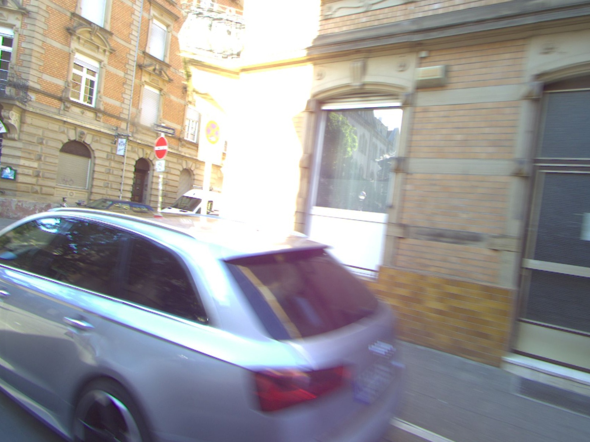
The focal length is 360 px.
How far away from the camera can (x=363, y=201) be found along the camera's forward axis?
235 inches

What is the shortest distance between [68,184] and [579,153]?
19292 mm

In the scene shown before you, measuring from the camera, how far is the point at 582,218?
406cm

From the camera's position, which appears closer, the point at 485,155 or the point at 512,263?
the point at 512,263

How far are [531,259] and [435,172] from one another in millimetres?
1530

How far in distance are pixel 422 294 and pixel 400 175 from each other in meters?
1.57

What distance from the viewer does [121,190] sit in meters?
19.3

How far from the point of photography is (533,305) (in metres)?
4.29

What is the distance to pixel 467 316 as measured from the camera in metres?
4.38

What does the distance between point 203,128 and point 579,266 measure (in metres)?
5.63

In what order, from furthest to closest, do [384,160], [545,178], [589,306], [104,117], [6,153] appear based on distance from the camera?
[104,117] → [6,153] → [384,160] → [545,178] → [589,306]

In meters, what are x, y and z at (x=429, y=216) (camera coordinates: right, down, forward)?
(1.80, -0.05, 4.82)

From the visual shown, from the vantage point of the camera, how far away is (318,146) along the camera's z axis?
6055 mm

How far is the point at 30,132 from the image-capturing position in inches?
616

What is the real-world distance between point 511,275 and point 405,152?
2.00 meters

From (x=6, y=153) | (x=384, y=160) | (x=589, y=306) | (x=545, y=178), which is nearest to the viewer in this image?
(x=589, y=306)

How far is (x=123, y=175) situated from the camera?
1929 centimetres

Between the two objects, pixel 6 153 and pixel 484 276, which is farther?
pixel 6 153

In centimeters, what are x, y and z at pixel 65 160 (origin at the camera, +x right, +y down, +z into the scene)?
(-1069, -270, 1720)

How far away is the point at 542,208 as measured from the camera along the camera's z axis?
169 inches

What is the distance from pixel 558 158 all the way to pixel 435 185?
1.37m

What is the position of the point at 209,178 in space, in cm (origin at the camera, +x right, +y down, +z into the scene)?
(-574, -271, 2457)

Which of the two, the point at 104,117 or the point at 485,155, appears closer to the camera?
the point at 485,155
